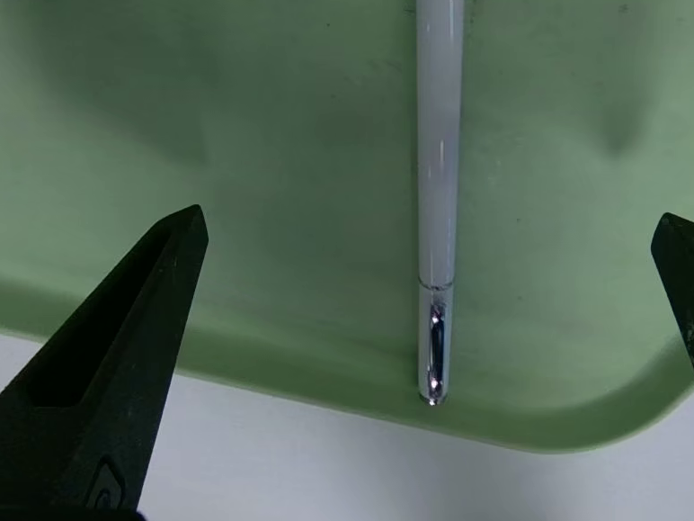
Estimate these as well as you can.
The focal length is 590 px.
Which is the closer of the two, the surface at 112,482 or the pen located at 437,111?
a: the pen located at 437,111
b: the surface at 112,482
b
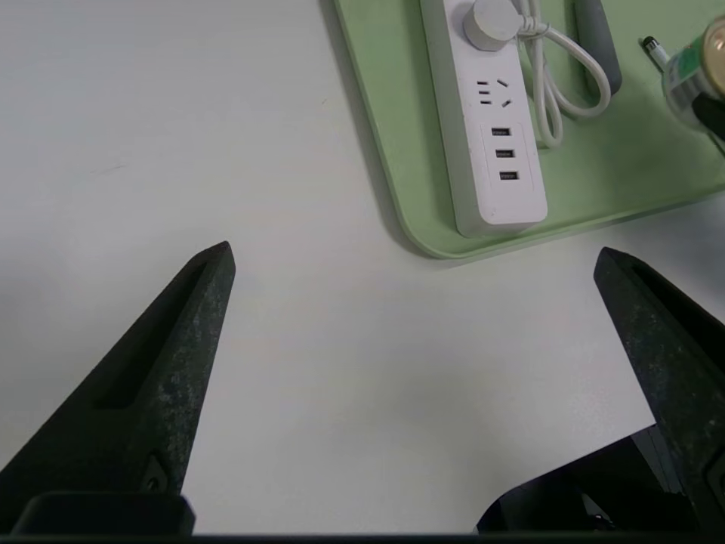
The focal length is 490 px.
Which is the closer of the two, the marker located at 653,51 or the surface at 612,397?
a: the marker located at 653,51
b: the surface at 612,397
b
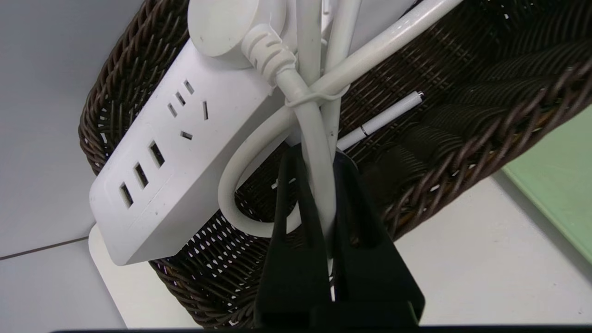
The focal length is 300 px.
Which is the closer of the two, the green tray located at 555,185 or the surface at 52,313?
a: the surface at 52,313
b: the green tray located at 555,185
b
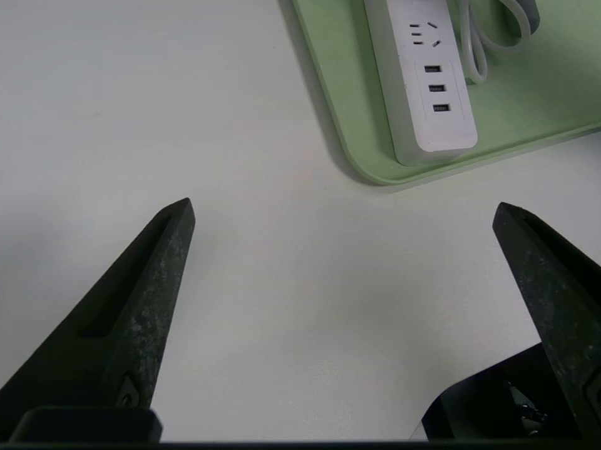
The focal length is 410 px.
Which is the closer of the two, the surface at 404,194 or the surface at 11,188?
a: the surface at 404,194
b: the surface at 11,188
b
